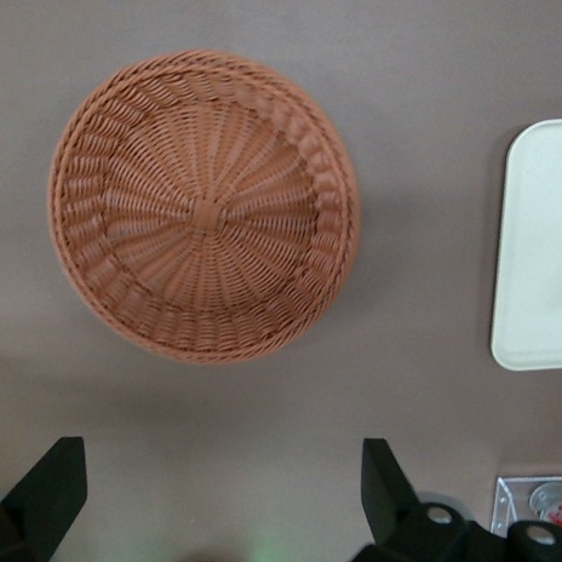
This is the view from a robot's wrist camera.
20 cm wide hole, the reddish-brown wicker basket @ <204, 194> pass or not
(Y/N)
N.

